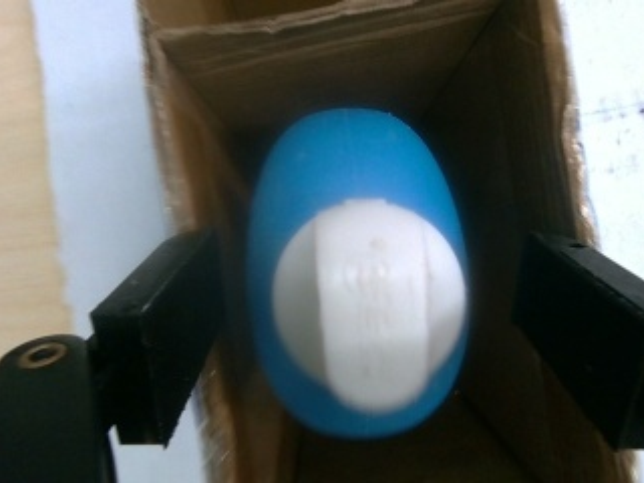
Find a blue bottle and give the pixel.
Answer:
[355,172]

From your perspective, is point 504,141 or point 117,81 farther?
point 117,81

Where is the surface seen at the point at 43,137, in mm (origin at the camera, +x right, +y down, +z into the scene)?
(-184, -69, 289)

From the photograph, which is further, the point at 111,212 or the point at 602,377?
the point at 111,212

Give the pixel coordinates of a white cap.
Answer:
(369, 306)

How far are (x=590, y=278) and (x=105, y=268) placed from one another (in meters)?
0.273

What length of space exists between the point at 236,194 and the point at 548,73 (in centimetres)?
10.3

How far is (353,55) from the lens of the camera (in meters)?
0.126

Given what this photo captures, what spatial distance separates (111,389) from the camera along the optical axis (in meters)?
0.066

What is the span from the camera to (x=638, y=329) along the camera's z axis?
0.211 feet

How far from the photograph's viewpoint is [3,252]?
0.289 meters

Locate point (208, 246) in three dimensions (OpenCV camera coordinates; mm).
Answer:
(-23, 1, 89)

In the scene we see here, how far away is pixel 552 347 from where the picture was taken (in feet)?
0.281

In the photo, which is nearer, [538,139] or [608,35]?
[538,139]

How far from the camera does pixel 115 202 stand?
27.8cm

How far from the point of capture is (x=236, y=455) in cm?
10.7

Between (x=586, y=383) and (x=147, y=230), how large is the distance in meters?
0.255

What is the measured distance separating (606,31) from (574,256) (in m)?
0.265

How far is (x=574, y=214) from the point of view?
0.281 ft
